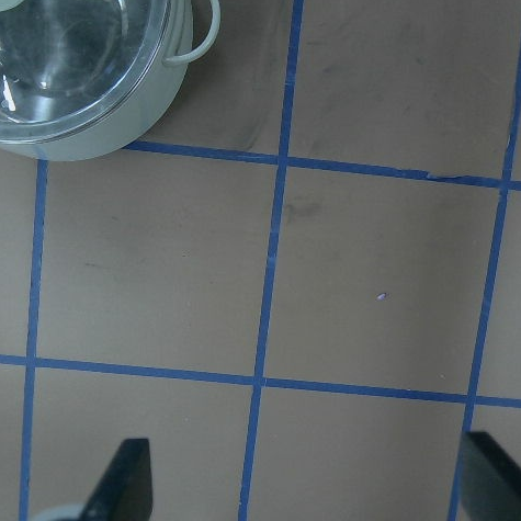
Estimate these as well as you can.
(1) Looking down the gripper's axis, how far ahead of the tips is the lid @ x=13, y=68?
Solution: It's 32 cm.
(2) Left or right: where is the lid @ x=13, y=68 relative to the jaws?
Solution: That's left.
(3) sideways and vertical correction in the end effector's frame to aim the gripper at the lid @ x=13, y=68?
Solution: The gripper should go 24 cm left and 20 cm up.
